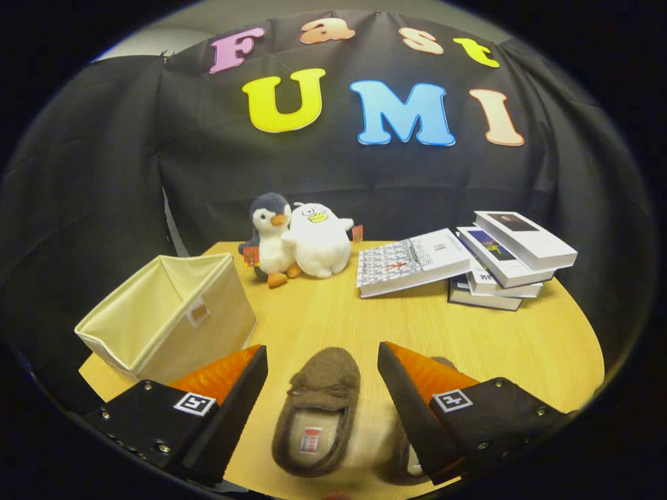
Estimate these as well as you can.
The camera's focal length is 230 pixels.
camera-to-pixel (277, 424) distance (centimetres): 20.7
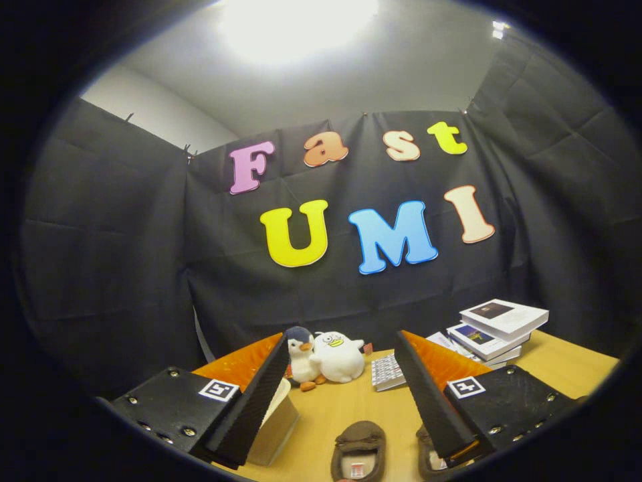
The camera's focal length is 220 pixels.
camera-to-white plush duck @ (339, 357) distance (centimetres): 52.9
